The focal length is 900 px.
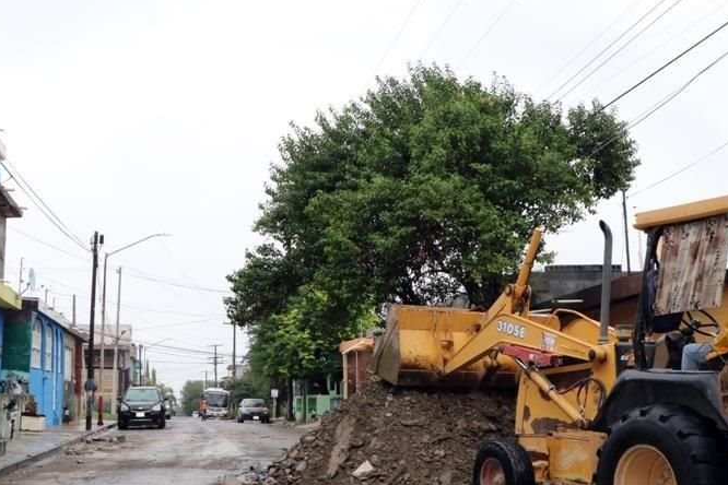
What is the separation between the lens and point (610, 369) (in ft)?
28.7

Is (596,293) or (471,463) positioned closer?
(471,463)

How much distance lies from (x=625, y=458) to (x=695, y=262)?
5.78 feet

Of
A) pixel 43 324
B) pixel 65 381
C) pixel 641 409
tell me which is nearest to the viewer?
pixel 641 409

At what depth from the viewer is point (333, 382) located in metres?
53.5

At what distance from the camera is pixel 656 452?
7.43m

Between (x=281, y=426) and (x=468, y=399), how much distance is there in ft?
117

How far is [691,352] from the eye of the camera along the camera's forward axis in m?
7.50

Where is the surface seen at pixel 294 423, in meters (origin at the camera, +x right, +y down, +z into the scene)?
(-3.88, 10.14, 50.34)

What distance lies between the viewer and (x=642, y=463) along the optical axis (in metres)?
7.57

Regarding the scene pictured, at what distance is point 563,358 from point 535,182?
9.60 meters

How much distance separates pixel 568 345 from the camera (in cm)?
920

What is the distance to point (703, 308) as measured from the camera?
7.41 m

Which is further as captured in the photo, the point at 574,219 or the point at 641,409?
the point at 574,219

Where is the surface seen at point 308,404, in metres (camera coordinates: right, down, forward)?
(-3.33, 9.82, 54.34)

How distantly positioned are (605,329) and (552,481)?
1.62 metres

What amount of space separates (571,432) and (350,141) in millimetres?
15313

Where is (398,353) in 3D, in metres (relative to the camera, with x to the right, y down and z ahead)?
(0.43, 1.38, 11.19)

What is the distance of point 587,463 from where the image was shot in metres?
8.52

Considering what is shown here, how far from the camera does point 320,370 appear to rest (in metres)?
49.3

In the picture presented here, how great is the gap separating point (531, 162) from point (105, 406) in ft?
209

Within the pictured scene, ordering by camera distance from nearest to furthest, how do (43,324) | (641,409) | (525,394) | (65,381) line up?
(641,409) < (525,394) < (43,324) < (65,381)

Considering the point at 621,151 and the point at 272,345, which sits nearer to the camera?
the point at 621,151
